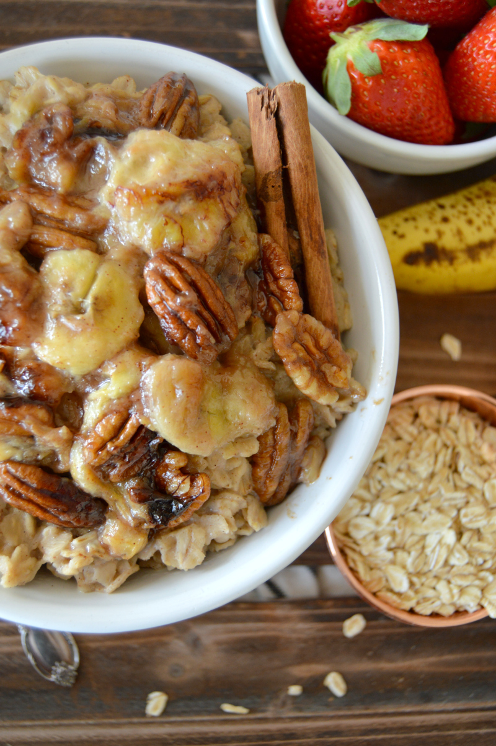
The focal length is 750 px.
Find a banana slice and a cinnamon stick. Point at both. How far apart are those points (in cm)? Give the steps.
Banana slice: at (206, 403), depth ≈ 18.2 cm
Cinnamon stick: at (305, 200), depth ≈ 20.1 cm
Difference across the image ≈ 6.0 cm
Depth difference = 20.1 - 18.2 = 1.9 cm
Total distance = sqrt(difference across the image^2 + depth difference^2) = sqrt(6.0^2 + 1.9^2) = 6.3 cm
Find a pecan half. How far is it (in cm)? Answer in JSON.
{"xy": [188, 307], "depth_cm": 17.6}
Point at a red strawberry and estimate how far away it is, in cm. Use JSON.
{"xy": [389, 81], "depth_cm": 22.1}
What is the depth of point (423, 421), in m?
0.262
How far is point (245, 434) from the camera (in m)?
0.192
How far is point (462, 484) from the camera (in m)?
0.259
